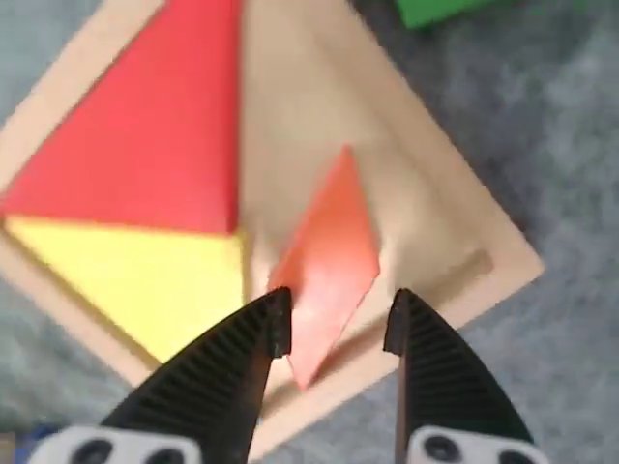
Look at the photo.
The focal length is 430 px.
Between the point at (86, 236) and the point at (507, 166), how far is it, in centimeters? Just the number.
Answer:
12.1
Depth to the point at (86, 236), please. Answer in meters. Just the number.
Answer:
0.129
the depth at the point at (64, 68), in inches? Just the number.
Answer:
4.4
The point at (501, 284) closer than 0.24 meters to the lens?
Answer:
Yes
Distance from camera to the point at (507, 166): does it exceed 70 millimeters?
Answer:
Yes
